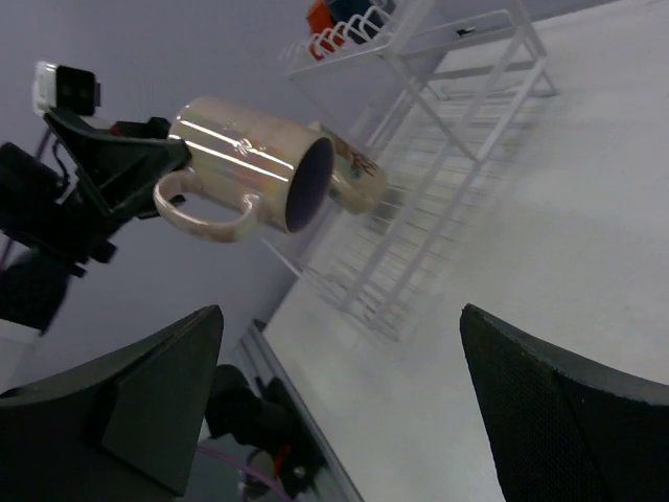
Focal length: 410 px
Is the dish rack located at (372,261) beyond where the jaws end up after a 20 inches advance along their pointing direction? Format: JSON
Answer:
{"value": false}
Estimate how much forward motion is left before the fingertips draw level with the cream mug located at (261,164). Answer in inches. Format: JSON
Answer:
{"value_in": 6.1}
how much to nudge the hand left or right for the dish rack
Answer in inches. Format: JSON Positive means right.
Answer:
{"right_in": 1.4}
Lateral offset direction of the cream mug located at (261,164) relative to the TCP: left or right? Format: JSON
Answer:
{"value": "left"}
